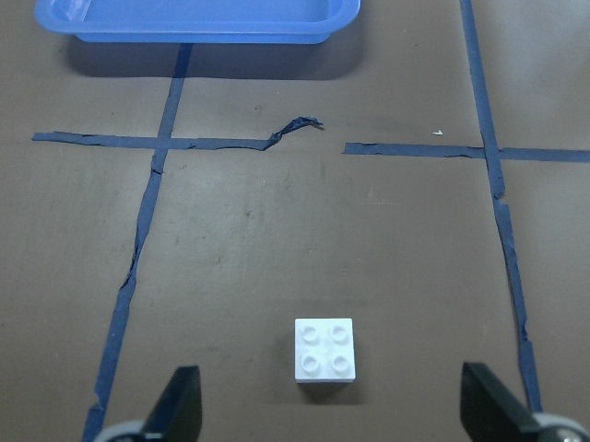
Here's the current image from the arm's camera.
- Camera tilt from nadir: 26°
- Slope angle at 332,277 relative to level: 0°
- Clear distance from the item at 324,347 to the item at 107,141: 13.4 cm
